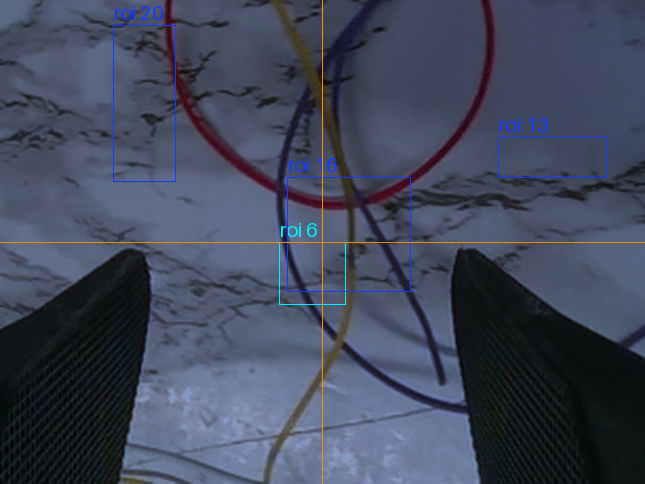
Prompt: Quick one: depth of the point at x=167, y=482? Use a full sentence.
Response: The camera is separated from the point at x=167, y=482 by 0.227 metres.

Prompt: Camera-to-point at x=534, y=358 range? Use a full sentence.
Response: The distance between the lens and the point at x=534, y=358 is 0.098 metres.

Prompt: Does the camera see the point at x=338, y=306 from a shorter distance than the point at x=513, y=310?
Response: Nope

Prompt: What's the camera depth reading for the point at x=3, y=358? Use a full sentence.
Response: The point at x=3, y=358 is at a depth of 0.095 metres.

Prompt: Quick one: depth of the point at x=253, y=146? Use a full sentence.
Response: The z-distance from the camera to the point at x=253, y=146 is 0.197 metres.

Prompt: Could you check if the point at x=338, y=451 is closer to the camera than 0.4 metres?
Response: Yep

